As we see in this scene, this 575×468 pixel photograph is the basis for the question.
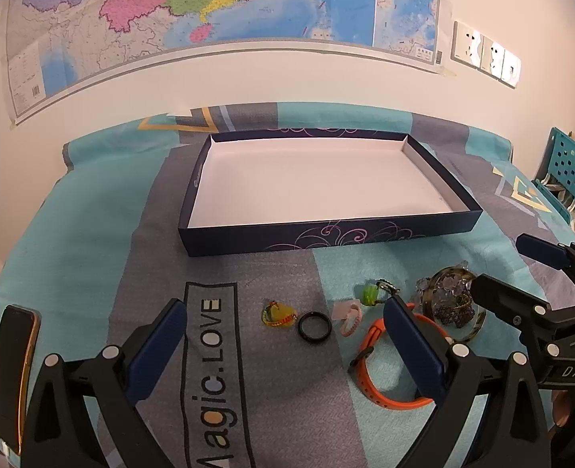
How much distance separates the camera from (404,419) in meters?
0.11

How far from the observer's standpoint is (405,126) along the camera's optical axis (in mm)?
389

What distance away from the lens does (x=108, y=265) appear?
180 mm

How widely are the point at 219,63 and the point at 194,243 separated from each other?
30.4cm

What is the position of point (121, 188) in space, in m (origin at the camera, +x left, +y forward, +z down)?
(0.220, 0.266, -0.059)

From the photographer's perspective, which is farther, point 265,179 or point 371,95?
point 371,95

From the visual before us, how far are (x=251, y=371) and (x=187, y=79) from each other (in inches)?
15.92

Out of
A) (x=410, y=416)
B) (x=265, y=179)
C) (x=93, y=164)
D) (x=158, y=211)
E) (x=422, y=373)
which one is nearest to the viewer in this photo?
(x=422, y=373)

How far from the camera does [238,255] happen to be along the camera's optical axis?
7.74 inches

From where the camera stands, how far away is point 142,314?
0.497 feet

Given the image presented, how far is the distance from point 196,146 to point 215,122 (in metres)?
0.06

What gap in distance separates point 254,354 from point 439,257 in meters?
0.18

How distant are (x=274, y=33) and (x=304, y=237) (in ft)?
1.06

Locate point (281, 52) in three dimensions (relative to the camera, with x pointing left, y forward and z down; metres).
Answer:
(0.008, 0.307, -0.283)

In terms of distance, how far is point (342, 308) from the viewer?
0.534 feet

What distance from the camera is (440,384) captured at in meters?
0.06

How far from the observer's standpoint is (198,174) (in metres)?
0.24

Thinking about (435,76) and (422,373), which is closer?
(422,373)

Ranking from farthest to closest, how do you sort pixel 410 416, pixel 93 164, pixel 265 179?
pixel 93 164
pixel 265 179
pixel 410 416

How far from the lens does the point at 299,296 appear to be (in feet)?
0.57

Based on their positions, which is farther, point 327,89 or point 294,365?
point 327,89

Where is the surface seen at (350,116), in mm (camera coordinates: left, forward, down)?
(-107, 374, -199)

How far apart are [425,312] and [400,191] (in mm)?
161
